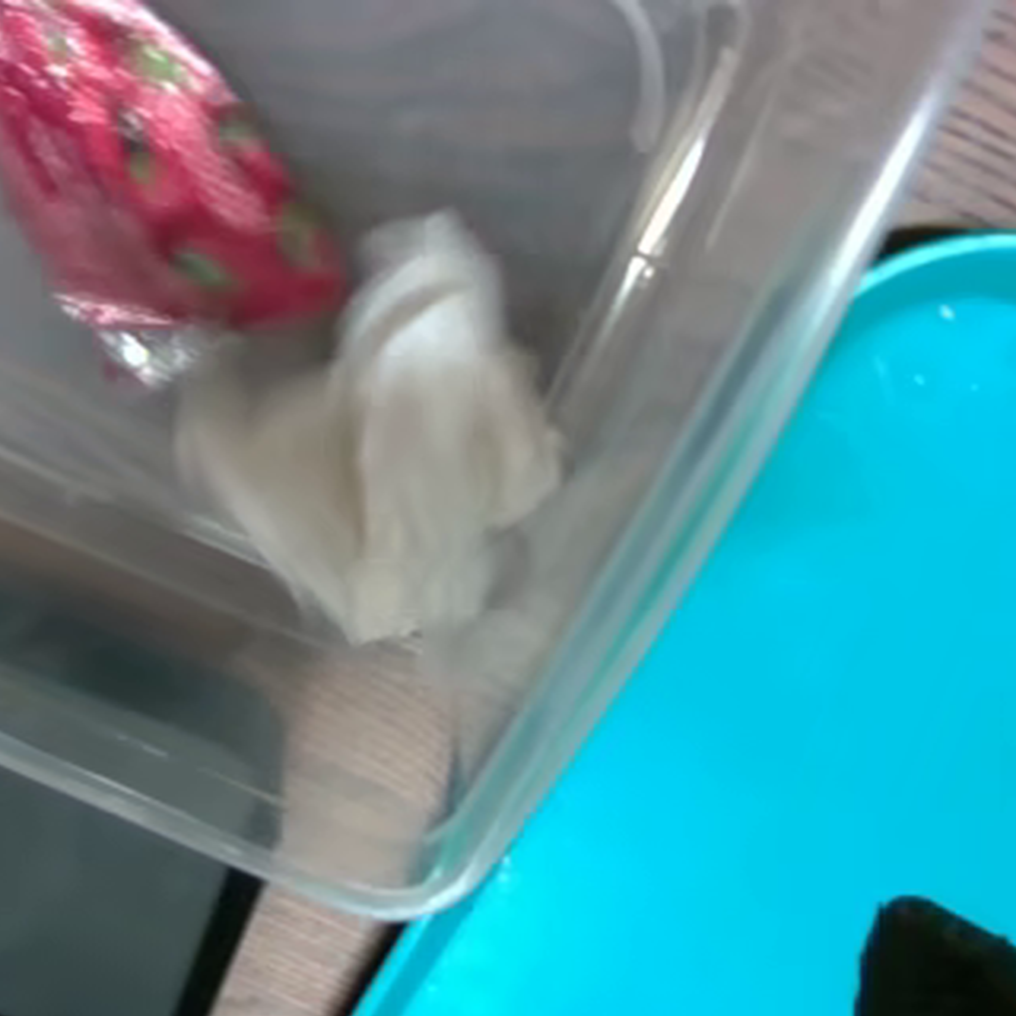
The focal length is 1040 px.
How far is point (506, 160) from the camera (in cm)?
22.8
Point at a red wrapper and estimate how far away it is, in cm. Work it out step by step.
Location: (150, 188)
Edges: (17, 211), (234, 98)
Apparent size = √((234 − 17)² + (211 − 98)²) = 245 px
Actual size ≈ 5.4 cm
Depth = focal length × actual size / apparent size = 1040 × 5.4 / 245 = 22.9 cm
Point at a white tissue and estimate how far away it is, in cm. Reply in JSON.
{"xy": [366, 465], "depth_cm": 22.9}
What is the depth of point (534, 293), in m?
0.24
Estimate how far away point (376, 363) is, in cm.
22.9
